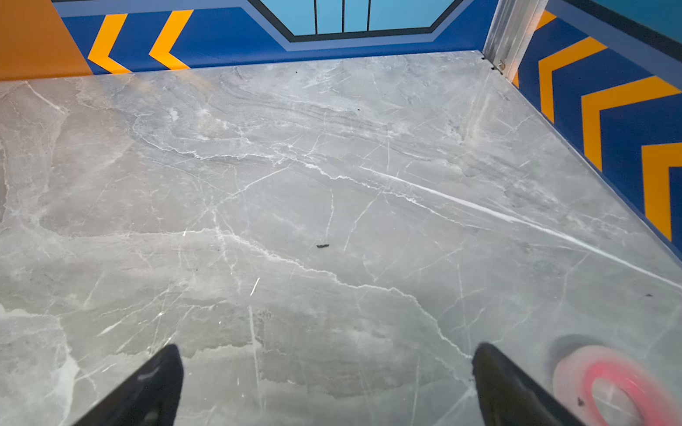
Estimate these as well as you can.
The spot at x=368, y=300 appears at a camera distance of 7in.
Along the camera's viewing axis, the spot at x=2, y=21 is 13in out.
From the viewpoint of this photo, the spot at x=377, y=310 is 7in away.
Between the spot at x=307, y=310 and the spot at x=542, y=2, the greater distance from the camera belongs to the spot at x=542, y=2.
